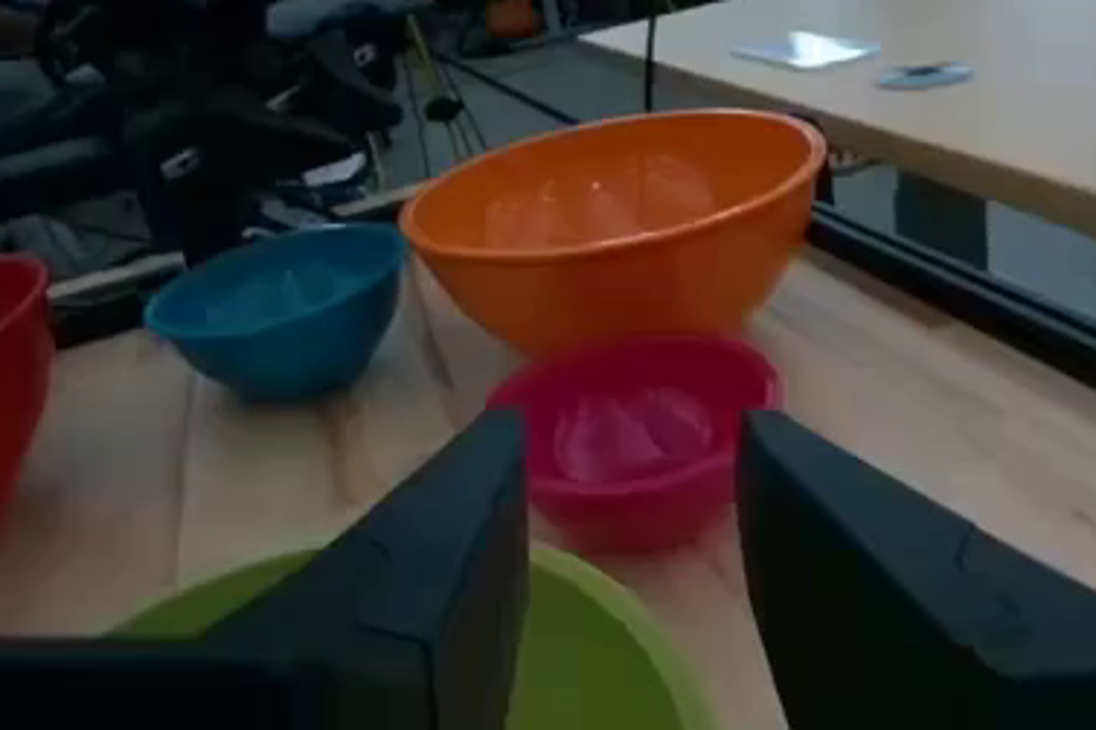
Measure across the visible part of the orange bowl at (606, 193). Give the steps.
Actual span ≈ 18.1 cm
Opposite edges: (421, 259), (810, 207)
Span in the image = √((810 − 421)² + (259 − 207)²) = 392 px
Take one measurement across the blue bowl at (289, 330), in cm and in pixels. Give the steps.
Actual span ≈ 11.8 cm
Opposite edges: (179, 345), (396, 291)
Span in the image = √((396 − 179)² + (345 − 291)²) = 224 px
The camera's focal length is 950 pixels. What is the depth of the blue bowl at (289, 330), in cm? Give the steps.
Distance from the camera = focal length × actual span ÷ span in the image = 950 × 11.8 ÷ 224 = 50.0 cm
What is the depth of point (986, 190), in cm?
55.8
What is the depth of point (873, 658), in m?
0.070
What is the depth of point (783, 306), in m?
0.522
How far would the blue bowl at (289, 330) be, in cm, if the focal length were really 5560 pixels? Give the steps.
Distance from the camera = focal length × actual span ÷ span in the image = 5560 × 11.8 ÷ 224 = 292.9 cm
